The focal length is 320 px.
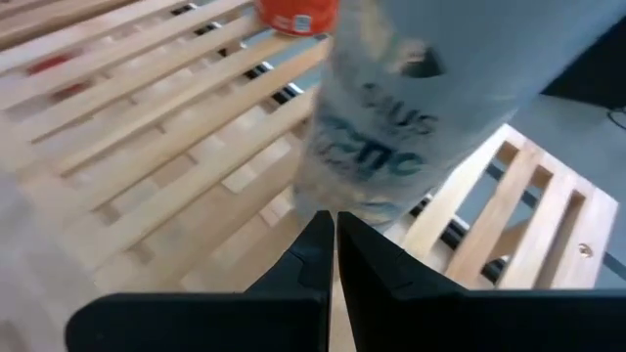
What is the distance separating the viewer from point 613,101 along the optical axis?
6.194ft

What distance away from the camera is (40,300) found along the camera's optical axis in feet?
0.887

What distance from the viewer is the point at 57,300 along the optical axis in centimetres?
27.2

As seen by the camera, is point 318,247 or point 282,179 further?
point 282,179

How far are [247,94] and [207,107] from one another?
2.7 cm

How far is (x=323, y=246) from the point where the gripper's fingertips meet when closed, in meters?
0.033

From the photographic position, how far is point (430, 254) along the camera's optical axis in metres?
0.178

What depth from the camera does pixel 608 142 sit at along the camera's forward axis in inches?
70.27

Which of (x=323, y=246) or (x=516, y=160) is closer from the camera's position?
(x=323, y=246)

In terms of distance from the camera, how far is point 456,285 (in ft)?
0.195

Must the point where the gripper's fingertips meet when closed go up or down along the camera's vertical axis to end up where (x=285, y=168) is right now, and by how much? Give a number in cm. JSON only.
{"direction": "up", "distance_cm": 2.1}

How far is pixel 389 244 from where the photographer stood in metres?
0.078

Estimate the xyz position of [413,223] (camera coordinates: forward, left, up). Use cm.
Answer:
(18.4, -5.9, -2.9)

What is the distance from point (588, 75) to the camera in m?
1.773

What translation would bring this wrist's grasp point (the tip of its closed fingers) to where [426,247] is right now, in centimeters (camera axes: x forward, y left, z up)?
(6.7, -5.4, -2.3)

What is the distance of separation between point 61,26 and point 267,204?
0.625 ft

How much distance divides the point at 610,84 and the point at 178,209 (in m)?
2.479

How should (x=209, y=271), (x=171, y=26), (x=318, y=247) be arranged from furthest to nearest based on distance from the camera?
(x=171, y=26)
(x=209, y=271)
(x=318, y=247)

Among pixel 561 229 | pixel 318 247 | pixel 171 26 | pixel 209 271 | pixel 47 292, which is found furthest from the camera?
pixel 47 292

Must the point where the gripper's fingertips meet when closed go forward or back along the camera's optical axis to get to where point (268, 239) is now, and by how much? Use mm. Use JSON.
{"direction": "forward", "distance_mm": 52}

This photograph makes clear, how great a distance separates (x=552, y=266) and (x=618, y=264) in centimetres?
166.7

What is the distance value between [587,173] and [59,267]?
2.143 meters

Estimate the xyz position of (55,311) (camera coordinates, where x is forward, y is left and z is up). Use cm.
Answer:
(26.8, 21.9, -11.9)

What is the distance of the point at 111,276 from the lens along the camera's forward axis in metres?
0.142

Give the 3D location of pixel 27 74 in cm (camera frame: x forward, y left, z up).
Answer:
(18.9, 17.0, 5.9)

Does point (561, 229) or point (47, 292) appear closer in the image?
point (561, 229)

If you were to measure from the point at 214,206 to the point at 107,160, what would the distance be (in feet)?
0.211
